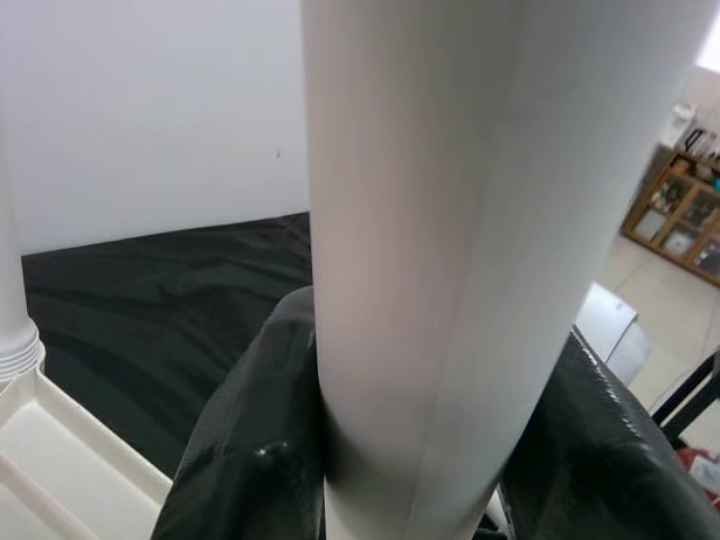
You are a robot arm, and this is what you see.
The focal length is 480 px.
(1) How far from the surface at [53, 435] is the surface at [185, 351], in metres?
Solution: Estimated: 0.156 meters.
(2) What depth would a depth sensor at the camera report for the surface at [91, 344], in metres?
Solution: Estimated at 0.470 meters.
(3) The surface at [361, 440] or the surface at [185, 351]: which one is farther away from the camera?
Solution: The surface at [185, 351] is more distant.
(4) Check whether the distance from the camera to the surface at [53, 435] exceeds 0.5 meters. Write 1 for yes and 0 for no.
Solution: 0
(5) Can you estimate how far the surface at [91, 344] is from the surface at [361, 440], in metres?
Solution: Best guess: 0.488 meters.
(6) Is it the case that the surface at [369, 454] is closer to the camera than the surface at [6, 402]? Write 1 for yes and 0 for no.
Solution: 1
(7) the camera and the surface at [456, 463] more than 0.042 meters apart? Write 1 for yes and 0 for no.
Solution: 1
